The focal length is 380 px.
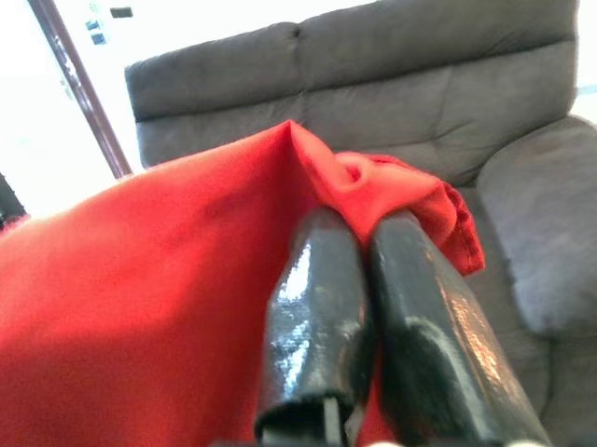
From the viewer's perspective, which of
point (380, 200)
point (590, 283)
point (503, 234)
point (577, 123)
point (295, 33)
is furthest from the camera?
point (295, 33)

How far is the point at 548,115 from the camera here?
2.868 feet

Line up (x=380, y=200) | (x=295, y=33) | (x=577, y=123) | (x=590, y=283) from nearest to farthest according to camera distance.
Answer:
(x=380, y=200), (x=590, y=283), (x=577, y=123), (x=295, y=33)

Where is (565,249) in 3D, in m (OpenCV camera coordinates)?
(0.383, 0.046, 0.535)

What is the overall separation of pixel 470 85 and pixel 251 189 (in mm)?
970

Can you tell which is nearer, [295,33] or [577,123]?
[577,123]

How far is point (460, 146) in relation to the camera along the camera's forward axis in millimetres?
932

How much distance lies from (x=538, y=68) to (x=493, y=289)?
1.854 feet

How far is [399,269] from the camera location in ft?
0.198

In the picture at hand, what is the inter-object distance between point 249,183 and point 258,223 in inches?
0.40

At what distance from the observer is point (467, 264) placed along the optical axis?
0.332 feet

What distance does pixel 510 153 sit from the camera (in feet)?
2.810

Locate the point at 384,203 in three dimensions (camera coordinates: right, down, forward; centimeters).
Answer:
(1.7, -0.3, 7.4)

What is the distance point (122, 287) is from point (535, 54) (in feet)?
3.446

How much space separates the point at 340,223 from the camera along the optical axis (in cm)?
7.1

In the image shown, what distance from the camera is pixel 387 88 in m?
0.977

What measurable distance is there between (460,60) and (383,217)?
99.7cm

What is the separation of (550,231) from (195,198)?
64.1cm

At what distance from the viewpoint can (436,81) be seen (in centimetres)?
93.5

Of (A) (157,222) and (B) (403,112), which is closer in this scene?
(A) (157,222)

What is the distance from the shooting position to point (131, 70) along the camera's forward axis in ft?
4.033

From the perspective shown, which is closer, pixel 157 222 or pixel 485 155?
pixel 157 222

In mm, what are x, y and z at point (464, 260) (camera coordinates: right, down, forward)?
(44, 11, 100)
